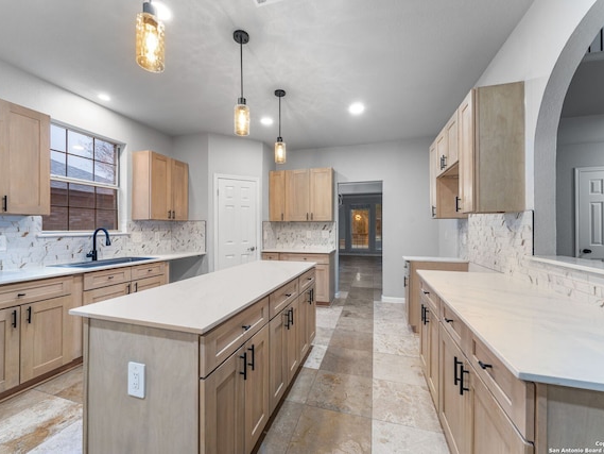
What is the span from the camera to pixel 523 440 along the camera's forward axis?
75cm

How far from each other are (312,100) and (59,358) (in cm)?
359

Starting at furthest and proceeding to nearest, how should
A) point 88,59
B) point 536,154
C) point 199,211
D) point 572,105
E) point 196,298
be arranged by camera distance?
point 199,211
point 572,105
point 88,59
point 536,154
point 196,298

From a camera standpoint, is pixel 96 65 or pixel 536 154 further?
pixel 96 65

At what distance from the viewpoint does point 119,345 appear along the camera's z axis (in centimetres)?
112

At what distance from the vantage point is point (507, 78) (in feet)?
6.81

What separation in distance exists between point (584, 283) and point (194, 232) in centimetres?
444

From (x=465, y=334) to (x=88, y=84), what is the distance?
157 inches

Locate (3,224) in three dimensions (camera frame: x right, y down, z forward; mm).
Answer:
(-2741, -21, 2386)

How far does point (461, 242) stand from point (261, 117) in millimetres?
3133

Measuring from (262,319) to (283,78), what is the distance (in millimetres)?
2336

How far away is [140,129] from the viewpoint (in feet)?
12.8

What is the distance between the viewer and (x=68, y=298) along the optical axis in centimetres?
234

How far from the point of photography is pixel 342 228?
38.1ft

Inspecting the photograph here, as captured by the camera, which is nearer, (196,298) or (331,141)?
(196,298)

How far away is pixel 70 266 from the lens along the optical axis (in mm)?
2693

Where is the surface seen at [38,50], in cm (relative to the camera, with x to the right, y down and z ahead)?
(-229, -153, 226)

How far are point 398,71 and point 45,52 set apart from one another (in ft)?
10.5

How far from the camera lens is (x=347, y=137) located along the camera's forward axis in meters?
4.45

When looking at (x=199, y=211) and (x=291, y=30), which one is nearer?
(x=291, y=30)

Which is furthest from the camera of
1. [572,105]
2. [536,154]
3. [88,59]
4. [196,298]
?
[572,105]

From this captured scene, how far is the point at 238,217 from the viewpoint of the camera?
4.52 meters

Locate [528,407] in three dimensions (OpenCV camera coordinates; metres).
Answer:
(0.64, 0.51, 0.75)
